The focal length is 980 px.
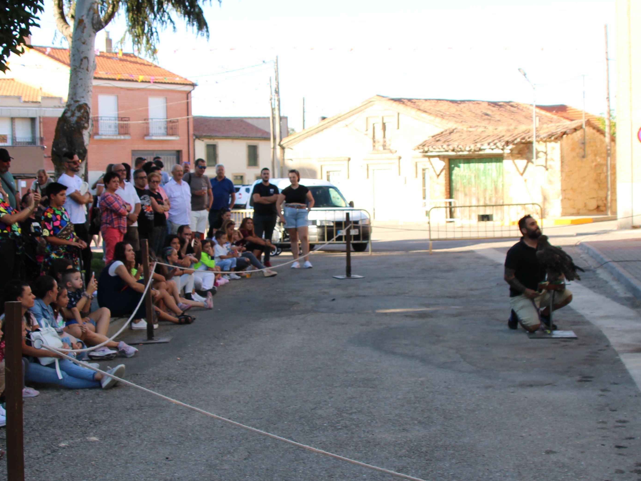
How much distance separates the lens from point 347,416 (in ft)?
24.8

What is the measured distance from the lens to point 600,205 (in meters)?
38.7

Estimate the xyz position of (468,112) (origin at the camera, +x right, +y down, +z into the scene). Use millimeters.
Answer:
(7628, -6574, 49980)

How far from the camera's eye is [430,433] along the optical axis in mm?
7002

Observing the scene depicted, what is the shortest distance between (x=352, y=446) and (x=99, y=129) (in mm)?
49905

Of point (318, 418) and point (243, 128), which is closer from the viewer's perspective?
point (318, 418)

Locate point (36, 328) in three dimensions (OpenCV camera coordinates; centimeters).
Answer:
(-256, 79, 884)

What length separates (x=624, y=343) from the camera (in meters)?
10.7

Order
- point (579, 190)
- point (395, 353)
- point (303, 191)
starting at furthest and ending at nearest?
point (579, 190), point (303, 191), point (395, 353)

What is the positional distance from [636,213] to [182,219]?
18.4 meters

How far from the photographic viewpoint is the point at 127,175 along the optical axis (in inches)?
555

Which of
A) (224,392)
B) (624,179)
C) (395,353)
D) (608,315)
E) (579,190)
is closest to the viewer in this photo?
(224,392)

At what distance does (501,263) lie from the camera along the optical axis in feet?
64.5

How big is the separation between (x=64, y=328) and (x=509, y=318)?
5.60 m

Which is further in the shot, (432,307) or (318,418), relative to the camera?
(432,307)

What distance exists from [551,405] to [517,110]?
48024 millimetres

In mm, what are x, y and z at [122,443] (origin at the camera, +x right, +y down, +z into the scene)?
(-1396, 1433, 6906)

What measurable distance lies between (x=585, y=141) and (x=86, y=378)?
32566 millimetres

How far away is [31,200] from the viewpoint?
10772 mm

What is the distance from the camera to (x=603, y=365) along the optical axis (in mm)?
9564

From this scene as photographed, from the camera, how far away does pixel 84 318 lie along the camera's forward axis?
10.7m

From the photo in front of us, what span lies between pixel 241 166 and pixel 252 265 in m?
52.3

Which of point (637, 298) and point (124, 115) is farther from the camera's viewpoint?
point (124, 115)
